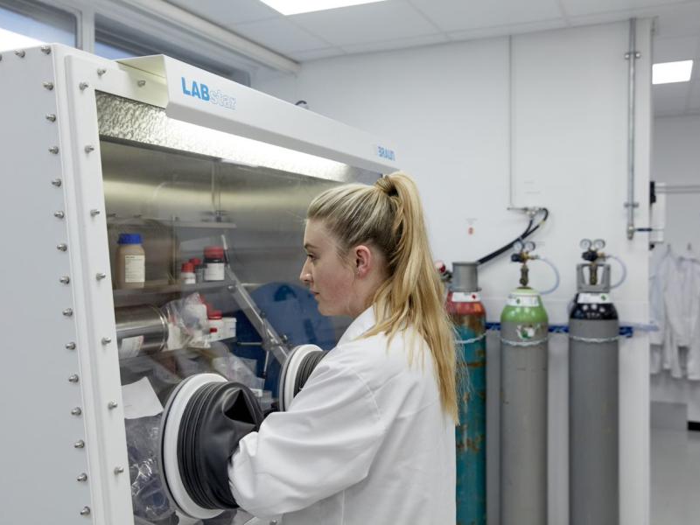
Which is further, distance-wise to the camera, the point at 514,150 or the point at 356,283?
the point at 514,150

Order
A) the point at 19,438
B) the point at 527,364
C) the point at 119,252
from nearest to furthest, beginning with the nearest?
1. the point at 19,438
2. the point at 119,252
3. the point at 527,364

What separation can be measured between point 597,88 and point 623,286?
3.01ft

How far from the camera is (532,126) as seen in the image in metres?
3.12

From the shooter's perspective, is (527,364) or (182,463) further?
(527,364)

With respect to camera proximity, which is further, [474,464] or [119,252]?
[474,464]

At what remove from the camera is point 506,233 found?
125 inches

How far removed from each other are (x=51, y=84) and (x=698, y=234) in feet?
17.2

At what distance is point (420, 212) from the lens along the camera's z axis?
1189mm

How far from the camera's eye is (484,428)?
3023mm

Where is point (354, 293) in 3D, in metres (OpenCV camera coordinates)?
(0.01, 0.06, 1.19)

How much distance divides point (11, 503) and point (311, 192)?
50.0 inches

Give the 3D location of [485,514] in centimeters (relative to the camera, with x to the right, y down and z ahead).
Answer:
(64, 120, 307)

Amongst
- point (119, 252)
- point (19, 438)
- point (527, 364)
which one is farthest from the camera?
point (527, 364)

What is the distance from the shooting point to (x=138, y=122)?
1.17m

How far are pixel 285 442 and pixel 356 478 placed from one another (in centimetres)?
13

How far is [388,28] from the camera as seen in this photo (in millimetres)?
3039

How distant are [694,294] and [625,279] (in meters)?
2.43

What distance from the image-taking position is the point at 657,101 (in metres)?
4.66

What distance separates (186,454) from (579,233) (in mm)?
2437

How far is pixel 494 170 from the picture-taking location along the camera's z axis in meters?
3.21

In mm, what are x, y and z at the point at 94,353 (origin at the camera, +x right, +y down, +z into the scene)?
(-390, 138, 973)

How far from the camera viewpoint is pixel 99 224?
99 centimetres
